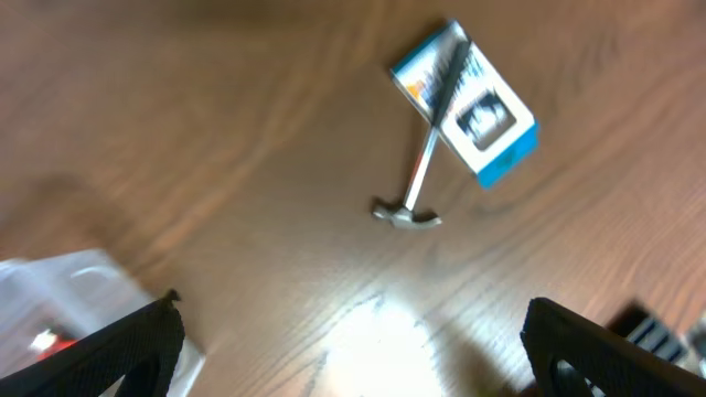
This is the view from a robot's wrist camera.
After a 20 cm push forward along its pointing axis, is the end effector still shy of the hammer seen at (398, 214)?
yes

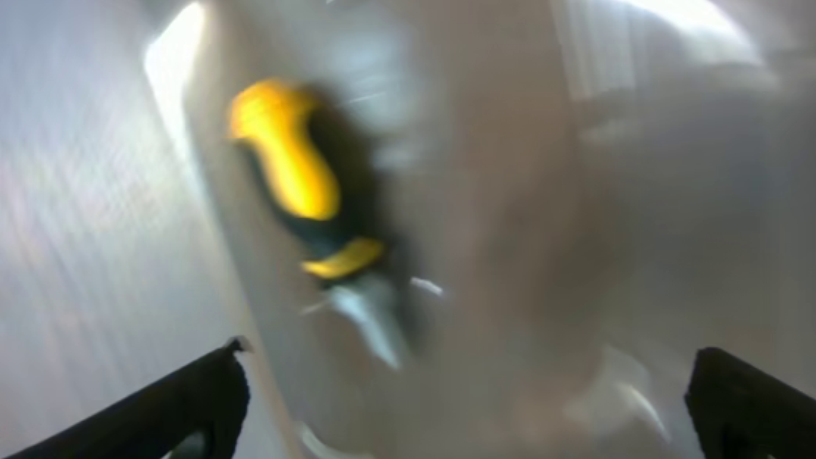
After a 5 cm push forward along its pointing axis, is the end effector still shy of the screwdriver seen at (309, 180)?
yes

